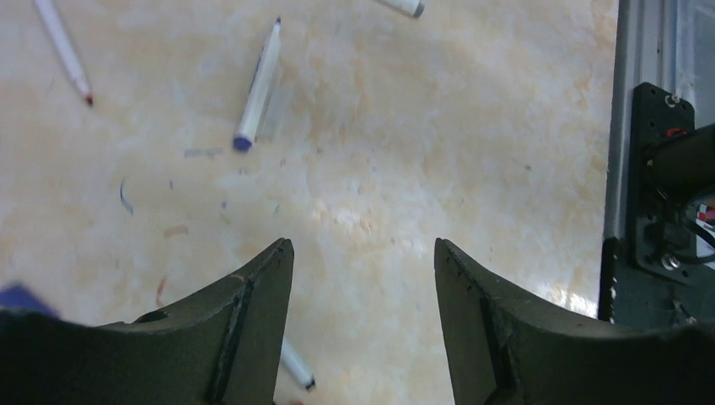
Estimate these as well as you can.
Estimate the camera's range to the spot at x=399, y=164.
about 0.282 meters
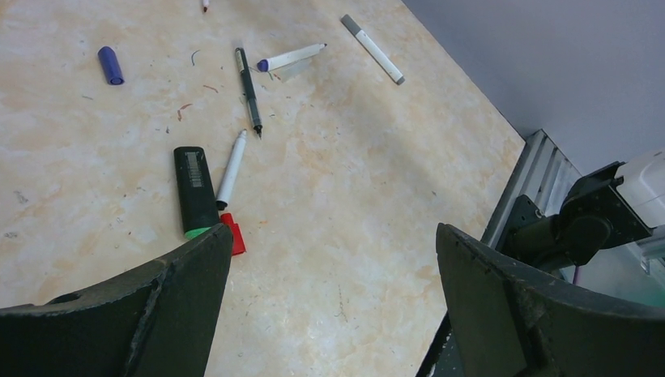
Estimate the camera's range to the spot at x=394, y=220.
about 0.382 meters
